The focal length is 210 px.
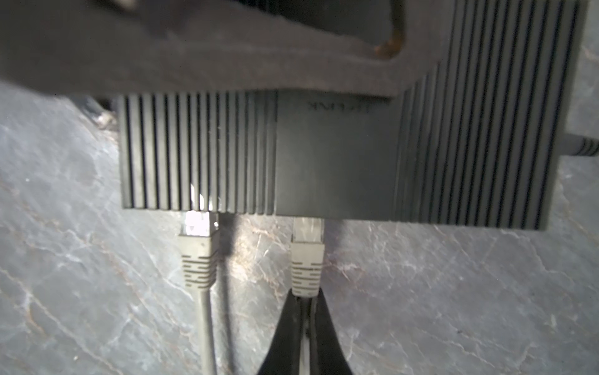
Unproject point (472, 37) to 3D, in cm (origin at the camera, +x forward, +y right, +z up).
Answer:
(6.1, 5.0, 3.9)

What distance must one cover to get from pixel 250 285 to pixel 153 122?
77mm

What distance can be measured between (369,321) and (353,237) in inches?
1.62

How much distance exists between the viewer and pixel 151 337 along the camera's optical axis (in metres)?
0.106

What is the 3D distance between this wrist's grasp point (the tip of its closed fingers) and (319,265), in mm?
25

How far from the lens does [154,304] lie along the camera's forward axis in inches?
4.08

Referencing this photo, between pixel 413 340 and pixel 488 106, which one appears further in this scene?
pixel 413 340

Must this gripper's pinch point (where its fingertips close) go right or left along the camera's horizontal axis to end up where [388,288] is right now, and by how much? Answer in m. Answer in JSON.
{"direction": "right", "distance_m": 0.042}

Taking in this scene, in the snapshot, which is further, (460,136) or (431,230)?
(431,230)

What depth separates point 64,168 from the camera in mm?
96

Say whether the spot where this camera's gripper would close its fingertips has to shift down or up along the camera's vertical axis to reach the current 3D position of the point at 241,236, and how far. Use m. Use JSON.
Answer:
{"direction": "up", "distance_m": 0.026}

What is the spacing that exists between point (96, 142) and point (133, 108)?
0.167 ft

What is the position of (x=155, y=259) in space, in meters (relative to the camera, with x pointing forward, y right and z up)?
(0.101, -0.071, -0.036)

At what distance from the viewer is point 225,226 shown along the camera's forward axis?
98 mm

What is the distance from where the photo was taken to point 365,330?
0.340 ft

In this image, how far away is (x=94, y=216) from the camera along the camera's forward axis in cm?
9.9

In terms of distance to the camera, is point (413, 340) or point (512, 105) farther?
point (413, 340)

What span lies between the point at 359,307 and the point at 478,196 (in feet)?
0.227

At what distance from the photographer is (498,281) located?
100 millimetres

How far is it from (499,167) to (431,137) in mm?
23

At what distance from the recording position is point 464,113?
6.4 centimetres

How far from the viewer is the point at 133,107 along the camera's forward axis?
0.065 m

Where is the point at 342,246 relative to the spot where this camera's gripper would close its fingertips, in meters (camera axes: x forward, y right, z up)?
(0.004, 0.020, 0.021)

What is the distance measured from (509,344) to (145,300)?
180mm

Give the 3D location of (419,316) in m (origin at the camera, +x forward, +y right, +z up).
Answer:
(0.102, 0.057, -0.062)
